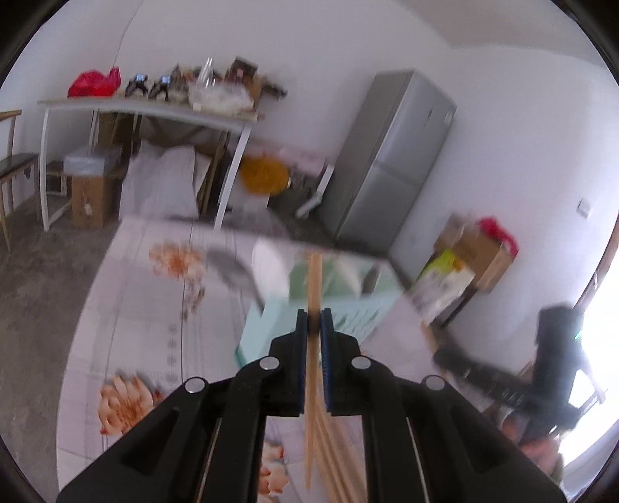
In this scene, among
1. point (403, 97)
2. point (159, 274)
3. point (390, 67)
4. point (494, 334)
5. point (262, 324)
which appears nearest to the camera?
point (262, 324)

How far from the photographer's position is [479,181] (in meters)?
1.35

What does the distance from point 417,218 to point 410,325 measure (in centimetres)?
164.2

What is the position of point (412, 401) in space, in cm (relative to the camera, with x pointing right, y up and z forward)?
(3.4, -4.6, 6.4)

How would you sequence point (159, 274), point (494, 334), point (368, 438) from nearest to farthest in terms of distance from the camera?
1. point (368, 438)
2. point (159, 274)
3. point (494, 334)

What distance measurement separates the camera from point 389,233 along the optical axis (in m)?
2.01

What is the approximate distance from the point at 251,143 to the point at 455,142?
5.557 feet

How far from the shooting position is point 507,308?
1.07 m

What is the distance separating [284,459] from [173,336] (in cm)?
19.7

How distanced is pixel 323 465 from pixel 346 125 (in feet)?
7.45

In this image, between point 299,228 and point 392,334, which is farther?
point 299,228

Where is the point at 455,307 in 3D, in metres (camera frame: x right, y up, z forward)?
(0.986, -0.315, 1.369)

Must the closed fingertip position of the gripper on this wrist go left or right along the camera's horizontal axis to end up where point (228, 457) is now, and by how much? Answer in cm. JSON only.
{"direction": "left", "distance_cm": 1.9}

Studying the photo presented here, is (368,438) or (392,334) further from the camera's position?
(392,334)

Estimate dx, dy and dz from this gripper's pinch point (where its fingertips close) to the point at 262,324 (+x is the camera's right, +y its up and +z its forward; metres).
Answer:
(-0.042, -0.023, 0.077)

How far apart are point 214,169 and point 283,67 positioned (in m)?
1.08

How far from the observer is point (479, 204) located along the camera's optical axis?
1344 millimetres

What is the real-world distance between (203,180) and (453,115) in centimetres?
209.8

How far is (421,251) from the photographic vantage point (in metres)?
1.82

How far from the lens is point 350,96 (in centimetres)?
174.6

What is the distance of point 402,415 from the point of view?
0.05 m

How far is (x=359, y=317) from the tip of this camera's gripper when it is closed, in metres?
0.15

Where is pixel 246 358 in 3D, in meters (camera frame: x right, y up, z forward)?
(-0.072, -0.111, 0.249)

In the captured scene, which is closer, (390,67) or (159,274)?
(159,274)

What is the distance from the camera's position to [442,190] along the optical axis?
166.3cm

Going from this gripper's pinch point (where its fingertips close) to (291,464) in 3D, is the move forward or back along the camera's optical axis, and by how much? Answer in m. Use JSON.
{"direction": "forward", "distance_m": 0.050}

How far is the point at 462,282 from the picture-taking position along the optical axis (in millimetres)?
1094
